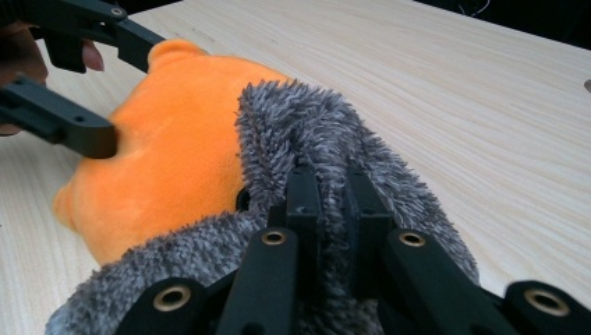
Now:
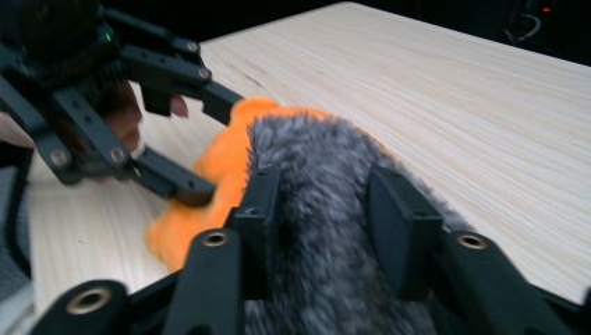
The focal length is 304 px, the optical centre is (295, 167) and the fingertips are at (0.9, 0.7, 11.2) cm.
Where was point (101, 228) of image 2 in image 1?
[15, 201]
